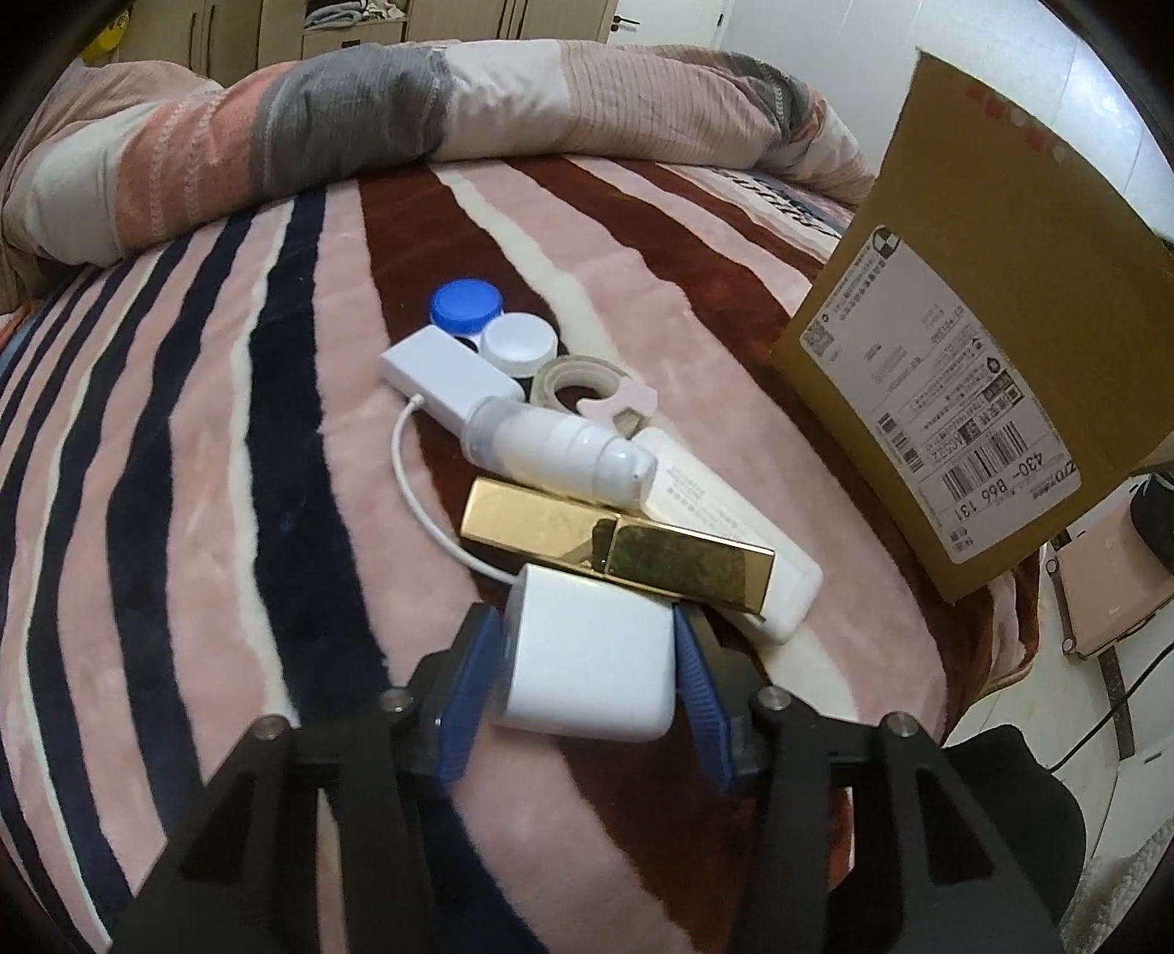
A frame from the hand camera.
<question>Ignore everything else; how wide is the small white bottle near (569, 455)? In cm, please. Round it. Answer in a sentence.</question>
<answer>Measured across, the small white bottle near (569, 455) comes to 2 centimeters.</answer>
<question>How much distance lies between the white adapter near (430, 362) and the small white bottle near (569, 455), point to point? In cm, please. Round it. Answer in a sentence.</question>
<answer>The distance from the white adapter near (430, 362) to the small white bottle near (569, 455) is 7 centimeters.</answer>
<question>The white charger block near (588, 667) — depth? In cm, please. Round it. Answer in a sentence.</question>
<answer>The white charger block near (588, 667) appears at a camera distance of 10 centimeters.</answer>
<question>Measure how far the gold bar-shaped box near (564, 534) and the striped blanket near (213, 555) are from each other. In cm, please. Round it. Answer in a sentence.</question>
<answer>From the gold bar-shaped box near (564, 534) to the striped blanket near (213, 555) it is 12 centimeters.</answer>
